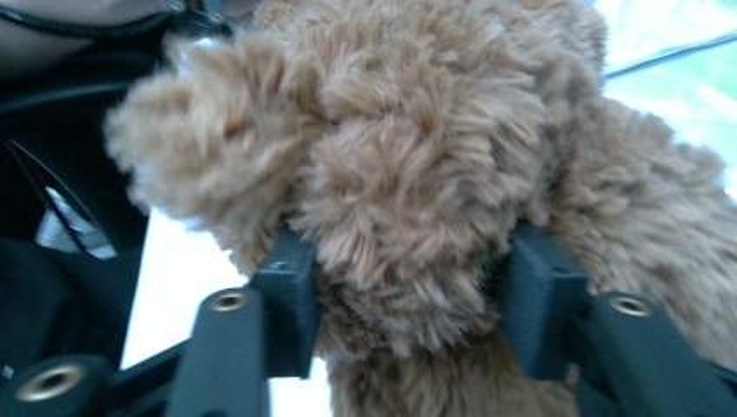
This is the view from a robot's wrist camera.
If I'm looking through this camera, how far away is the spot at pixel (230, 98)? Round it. 9 cm
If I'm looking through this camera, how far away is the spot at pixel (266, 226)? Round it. 9 cm
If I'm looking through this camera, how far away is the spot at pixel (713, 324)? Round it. 9 cm
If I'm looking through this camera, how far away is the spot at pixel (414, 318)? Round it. 9 cm
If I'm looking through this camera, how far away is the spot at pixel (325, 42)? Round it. 9 cm
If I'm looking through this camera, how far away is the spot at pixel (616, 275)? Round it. 9 cm
